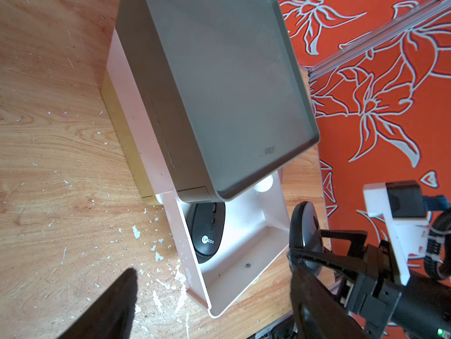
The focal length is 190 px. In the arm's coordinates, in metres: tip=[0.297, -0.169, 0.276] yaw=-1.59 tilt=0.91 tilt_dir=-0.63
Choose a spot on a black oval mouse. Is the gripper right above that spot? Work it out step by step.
Black oval mouse: pixel (205, 214)
Going straight down, the gripper lands at: (114, 237)
Gap right in the picture ≈ 0.098 m
Gap up in the picture ≈ 0.031 m
Picture right, in the arm's axes = (cos(yaw), sin(yaw)) = (cos(-1.59), sin(-1.59)) = (-0.019, -1.000)
Picture up, in the arm's axes = (-sin(yaw), cos(yaw)) = (1.000, -0.019)
Move = gap right × picture right + gap up × picture up = 0.098 × (-0.019, -1.000) + 0.031 × (1.000, -0.019) = (0.029, -0.099) m
New position = tip + move = (0.297, -0.169) + (0.029, -0.099) = (0.326, -0.268) m
Distance to move = √(0.029² + (-0.099)²) = 0.103 m
Lined up (within 0.02 m)? 0.103 ≥ 0.02, so no
